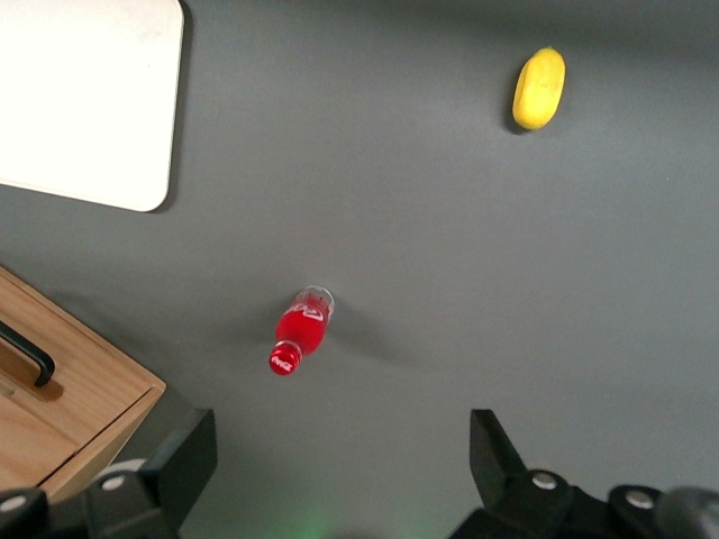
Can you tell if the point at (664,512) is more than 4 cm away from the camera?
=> Yes
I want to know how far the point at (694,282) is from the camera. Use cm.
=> About 57.0 cm
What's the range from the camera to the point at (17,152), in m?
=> About 0.553 m
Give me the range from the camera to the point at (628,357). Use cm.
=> About 59.5 cm
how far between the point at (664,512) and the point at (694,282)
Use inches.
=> About 24.2 in
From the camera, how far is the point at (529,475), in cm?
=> About 9.8 cm
